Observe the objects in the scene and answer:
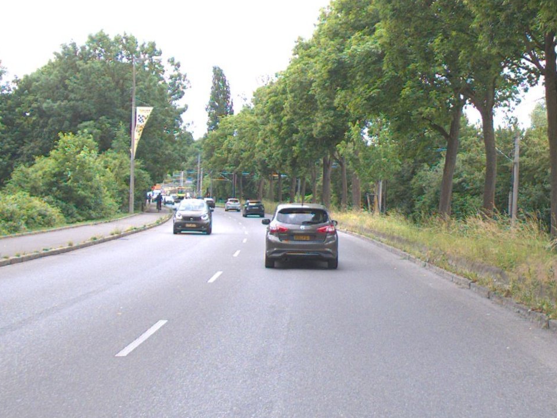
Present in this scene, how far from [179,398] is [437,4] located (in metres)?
14.3

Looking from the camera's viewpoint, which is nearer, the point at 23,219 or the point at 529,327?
the point at 529,327

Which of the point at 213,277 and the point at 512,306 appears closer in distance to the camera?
the point at 512,306

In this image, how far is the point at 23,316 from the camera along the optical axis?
13.1 metres

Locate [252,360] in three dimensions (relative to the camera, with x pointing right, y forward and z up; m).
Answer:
(-0.26, 9.51, -1.44)

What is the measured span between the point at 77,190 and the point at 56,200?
1.40m

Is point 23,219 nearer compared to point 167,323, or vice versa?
point 167,323

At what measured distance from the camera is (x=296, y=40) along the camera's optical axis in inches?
3069

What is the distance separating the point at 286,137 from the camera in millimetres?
72737

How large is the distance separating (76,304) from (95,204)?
1516 inches

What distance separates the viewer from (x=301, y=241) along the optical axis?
2168 cm

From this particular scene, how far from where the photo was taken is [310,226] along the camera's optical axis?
21.9m

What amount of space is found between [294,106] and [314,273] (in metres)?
45.3

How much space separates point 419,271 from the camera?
2249 centimetres

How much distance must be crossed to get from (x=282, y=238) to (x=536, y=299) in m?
9.19

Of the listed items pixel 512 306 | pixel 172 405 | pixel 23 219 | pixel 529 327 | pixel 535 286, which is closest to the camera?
pixel 172 405

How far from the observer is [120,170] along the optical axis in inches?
2940

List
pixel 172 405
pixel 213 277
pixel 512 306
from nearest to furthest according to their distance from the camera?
pixel 172 405
pixel 512 306
pixel 213 277

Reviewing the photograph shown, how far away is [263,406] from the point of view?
728 cm

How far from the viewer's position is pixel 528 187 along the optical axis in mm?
66371

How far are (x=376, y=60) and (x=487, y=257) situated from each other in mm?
10314

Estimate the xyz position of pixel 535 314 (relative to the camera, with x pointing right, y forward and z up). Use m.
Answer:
(3.60, 12.98, -1.40)

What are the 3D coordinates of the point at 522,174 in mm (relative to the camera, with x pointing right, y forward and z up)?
(18618, 71110, 2462)
